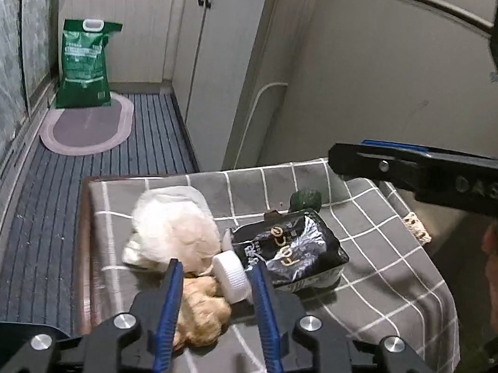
Answer: to be horizontally centred in the photo, the green sack moves right.
The side of the image the green sack must move toward to reach the black snack bag seen at column 287, row 251 is the right.
Since the white cap seen at column 231, row 276 won't move, the green sack must go to the right in the image to meet it.
toward the green sack, the camera-relative depth direction for the white cap seen at column 231, row 276: farther
Horizontal move in the image needed to bring the green sack to the crumpled white bag seen at column 173, row 228: right.
the depth move for the green sack to reach the black snack bag seen at column 287, row 251, relative to the camera, is closer
The horizontal direction the grey checked cloth seen at column 382, row 297 must move in the image to reach the black snack bag seen at column 287, row 251 is left.
